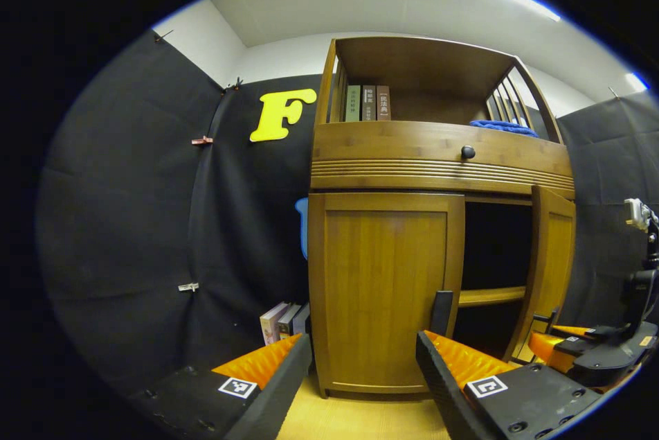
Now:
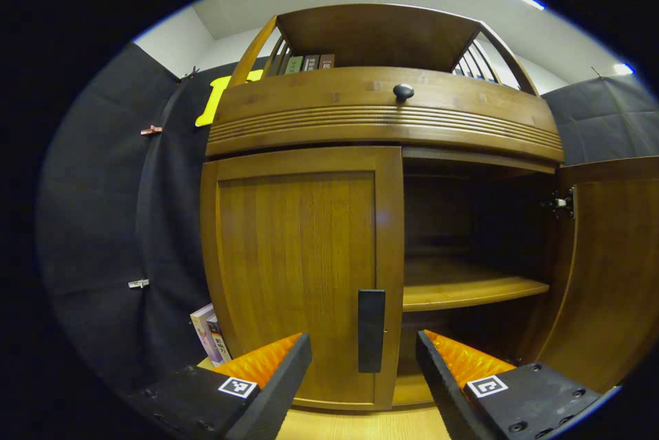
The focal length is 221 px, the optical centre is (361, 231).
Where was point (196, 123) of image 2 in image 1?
[251, 138]
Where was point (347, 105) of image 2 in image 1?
[427, 159]
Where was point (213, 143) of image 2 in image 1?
[317, 177]
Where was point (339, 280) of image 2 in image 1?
[419, 287]
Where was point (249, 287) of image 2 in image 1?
[348, 292]
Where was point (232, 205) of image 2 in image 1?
[338, 230]
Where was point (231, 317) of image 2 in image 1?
[326, 315]
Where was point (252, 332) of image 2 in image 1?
[341, 328]
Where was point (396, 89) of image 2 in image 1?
[463, 149]
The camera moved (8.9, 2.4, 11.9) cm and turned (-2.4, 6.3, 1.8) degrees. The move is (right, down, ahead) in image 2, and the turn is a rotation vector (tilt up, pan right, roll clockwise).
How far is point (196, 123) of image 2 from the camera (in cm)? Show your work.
Match in image 1: (251, 138)
Lens distortion: too large to triangulate
Depth ~ 61.2 cm
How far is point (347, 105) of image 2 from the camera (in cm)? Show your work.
Match in image 1: (427, 159)
Lens distortion: too large to triangulate
Depth ~ 24.3 cm
